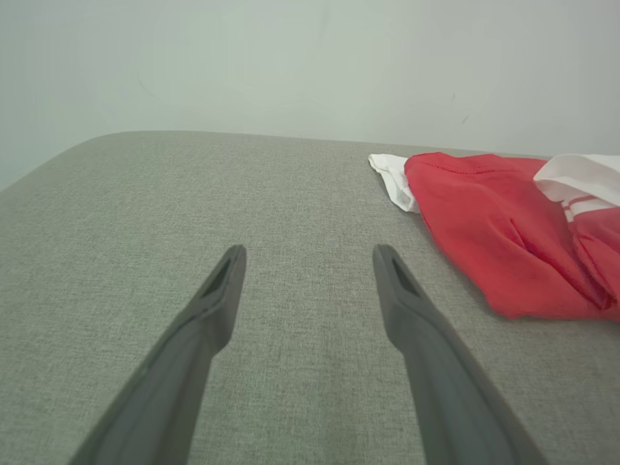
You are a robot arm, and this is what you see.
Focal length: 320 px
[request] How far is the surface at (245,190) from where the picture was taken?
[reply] 0.290 m.
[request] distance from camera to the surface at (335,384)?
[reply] 0.158 m.
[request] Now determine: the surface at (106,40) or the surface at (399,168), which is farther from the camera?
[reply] The surface at (106,40).
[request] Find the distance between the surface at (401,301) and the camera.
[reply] 0.082 m.
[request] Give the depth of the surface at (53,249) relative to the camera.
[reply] 0.222 m.
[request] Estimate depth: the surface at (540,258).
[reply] 0.206 m.
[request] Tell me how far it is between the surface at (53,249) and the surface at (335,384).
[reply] 0.222 m.
